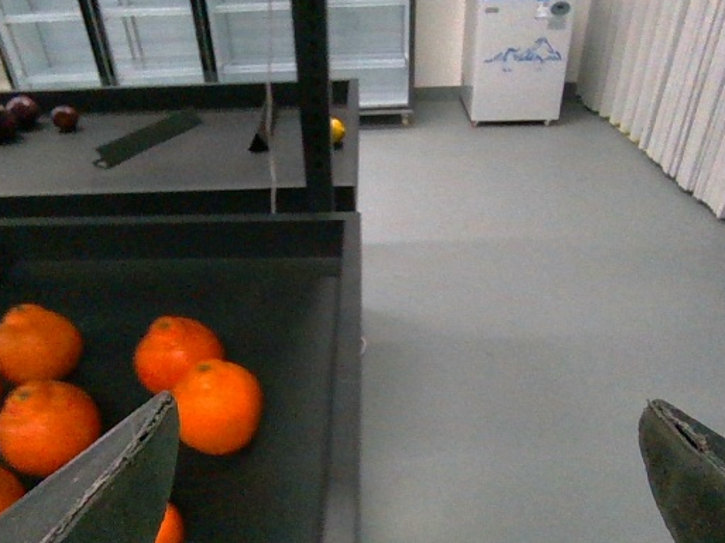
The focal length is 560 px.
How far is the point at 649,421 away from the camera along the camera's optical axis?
9.6cm

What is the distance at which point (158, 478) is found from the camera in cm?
8.8

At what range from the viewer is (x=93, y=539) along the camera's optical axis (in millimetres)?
72

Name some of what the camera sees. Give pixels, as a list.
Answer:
- white chest freezer [518,45]

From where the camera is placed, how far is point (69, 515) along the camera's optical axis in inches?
2.68

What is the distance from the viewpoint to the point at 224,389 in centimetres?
53.0

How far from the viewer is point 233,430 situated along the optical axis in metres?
0.524

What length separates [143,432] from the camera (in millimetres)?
84

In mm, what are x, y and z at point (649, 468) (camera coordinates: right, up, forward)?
(50, -34, 96)

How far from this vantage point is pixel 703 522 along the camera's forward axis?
0.082 m
